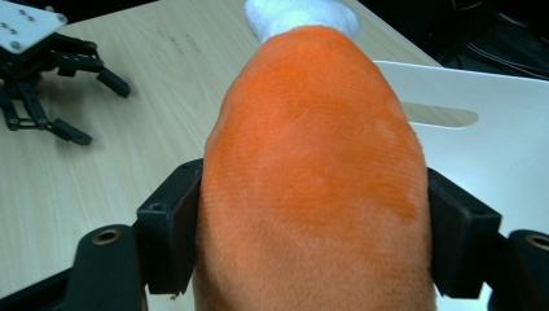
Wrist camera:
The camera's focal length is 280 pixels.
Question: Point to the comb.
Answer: Not in view.

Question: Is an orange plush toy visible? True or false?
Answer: True.

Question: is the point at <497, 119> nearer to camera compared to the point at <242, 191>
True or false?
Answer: False.

